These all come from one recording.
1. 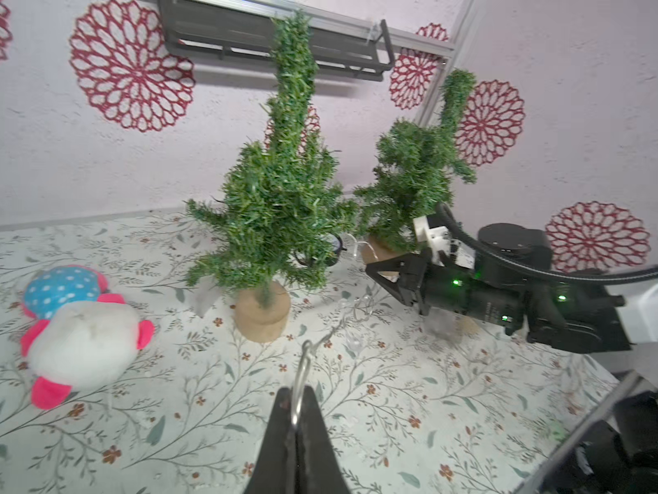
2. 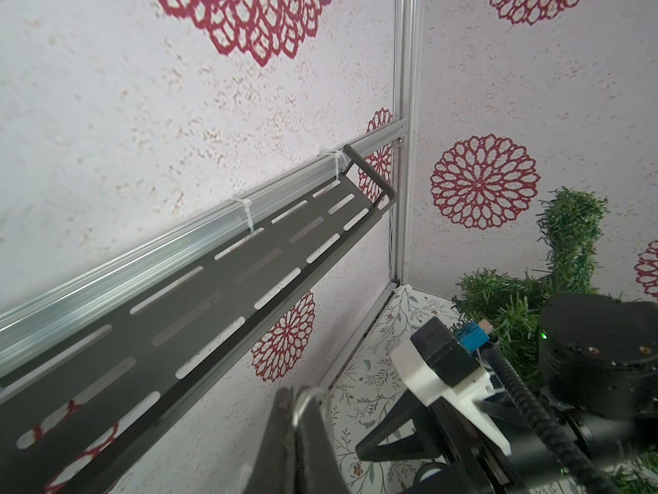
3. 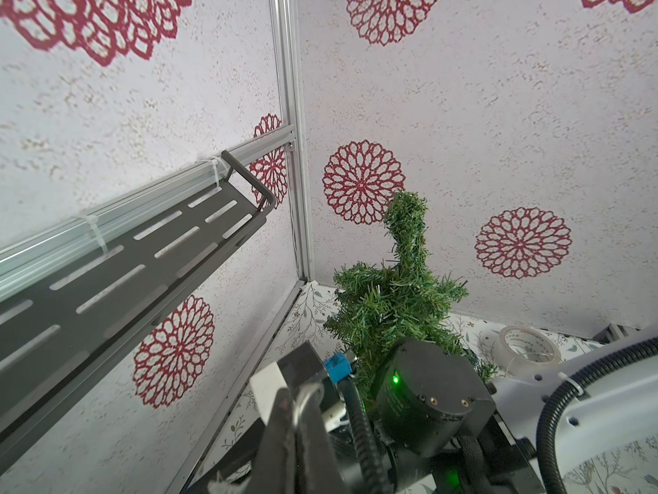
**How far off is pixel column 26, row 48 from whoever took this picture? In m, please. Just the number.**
0.200

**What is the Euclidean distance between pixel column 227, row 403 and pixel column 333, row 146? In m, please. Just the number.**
0.575

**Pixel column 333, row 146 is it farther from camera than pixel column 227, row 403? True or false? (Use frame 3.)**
true

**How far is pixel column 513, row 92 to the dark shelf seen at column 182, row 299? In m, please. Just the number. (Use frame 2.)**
0.658

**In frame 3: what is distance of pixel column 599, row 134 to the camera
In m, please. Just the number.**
0.535

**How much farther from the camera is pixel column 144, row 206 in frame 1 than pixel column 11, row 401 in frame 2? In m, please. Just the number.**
0.492

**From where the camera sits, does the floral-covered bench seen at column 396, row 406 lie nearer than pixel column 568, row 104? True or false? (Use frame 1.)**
true

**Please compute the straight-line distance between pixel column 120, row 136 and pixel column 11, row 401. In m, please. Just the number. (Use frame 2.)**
0.184

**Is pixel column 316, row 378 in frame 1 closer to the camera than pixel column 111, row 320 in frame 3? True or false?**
false

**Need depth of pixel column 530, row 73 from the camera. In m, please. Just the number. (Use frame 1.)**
0.712

